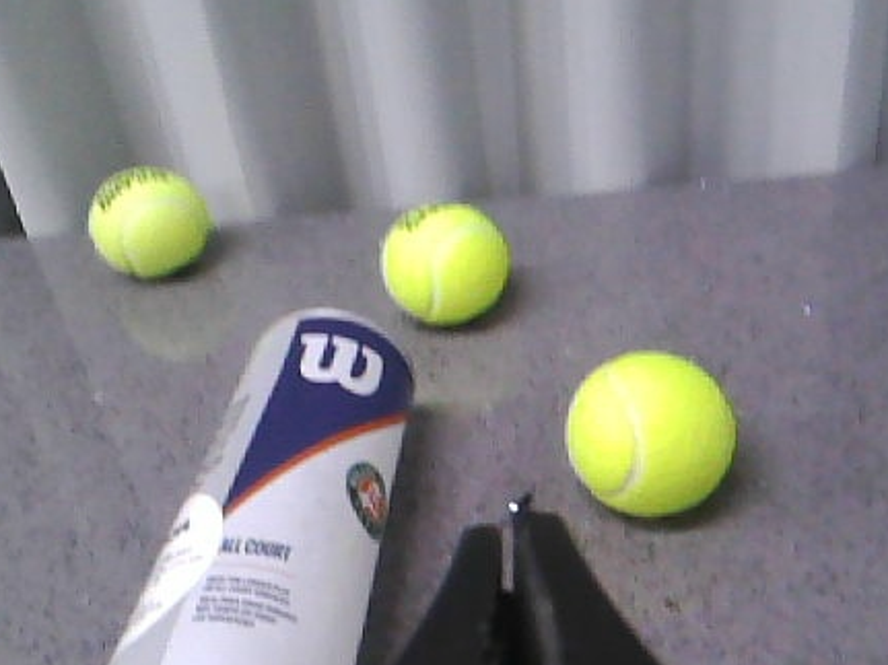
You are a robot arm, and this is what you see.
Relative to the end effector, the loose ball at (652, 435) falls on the right.
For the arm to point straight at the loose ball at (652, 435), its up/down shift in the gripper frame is 4.1 in down.
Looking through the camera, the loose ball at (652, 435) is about 15.0 in away.
